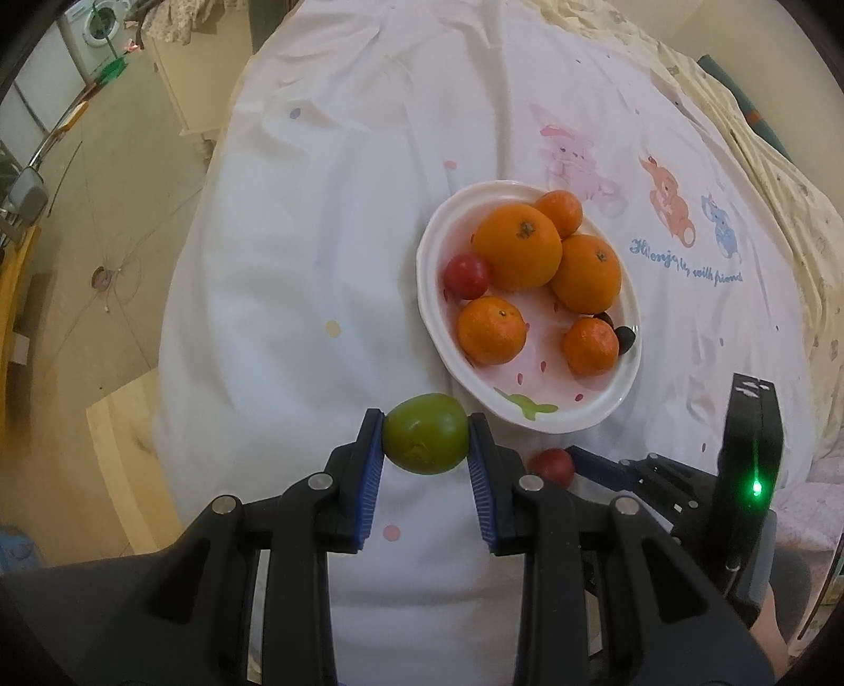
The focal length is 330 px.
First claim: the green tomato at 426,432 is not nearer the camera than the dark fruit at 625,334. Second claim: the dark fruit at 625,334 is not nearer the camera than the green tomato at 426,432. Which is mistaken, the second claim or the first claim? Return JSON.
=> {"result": "the first claim"}
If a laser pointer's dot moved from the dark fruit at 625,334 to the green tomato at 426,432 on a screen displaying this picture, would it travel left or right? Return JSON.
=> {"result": "left"}
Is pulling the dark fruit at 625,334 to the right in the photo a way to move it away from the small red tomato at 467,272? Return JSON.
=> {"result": "yes"}
